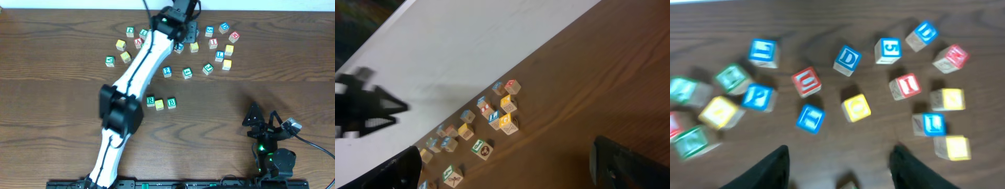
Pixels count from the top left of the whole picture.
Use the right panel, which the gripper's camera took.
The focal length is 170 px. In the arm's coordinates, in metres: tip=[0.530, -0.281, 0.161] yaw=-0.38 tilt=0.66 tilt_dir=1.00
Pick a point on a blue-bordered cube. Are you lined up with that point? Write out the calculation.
Blue-bordered cube: at (809, 118)
Going straight down, the gripper lands at: (821, 138)
Gap right in the image ≈ -0.017 m
Gap up in the image ≈ 0.027 m
Image right, in the arm's axes = (cos(yaw), sin(yaw)) = (cos(-0.38), sin(-0.38)) = (0.929, -0.371)
Image up, in the arm's axes = (-sin(yaw), cos(yaw)) = (0.371, 0.929)
Move = gap right · image right + gap up · image up = -0.017 · (0.929, -0.371) + 0.027 · (0.371, 0.929) = (-0.006, 0.031) m
New position = tip + move = (0.530, -0.281) + (-0.006, 0.031) = (0.524, -0.250) m
Distance to move = √((-0.006)² + 0.031²) = 0.032 m
Lined up (within 0.02 m)? 0.032 ≥ 0.02, so no
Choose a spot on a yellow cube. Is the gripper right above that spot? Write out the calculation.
Yellow cube: at (857, 107)
Going straight down, the gripper lands at: (821, 138)
Gap right in the image ≈ 0.045 m
Gap up in the image ≈ 0.044 m
Image right, in the arm's axes = (cos(yaw), sin(yaw)) = (cos(-0.38), sin(-0.38)) = (0.929, -0.371)
Image up, in the arm's axes = (-sin(yaw), cos(yaw)) = (0.371, 0.929)
Move = gap right · image right + gap up · image up = 0.045 · (0.929, -0.371) + 0.044 · (0.371, 0.929) = (0.058, 0.024) m
New position = tip + move = (0.530, -0.281) + (0.058, 0.024) = (0.588, -0.257) m
Distance to move = √(0.058² + 0.024²) = 0.063 m
Lined up (within 0.02 m)? 0.063 ≥ 0.02, so no
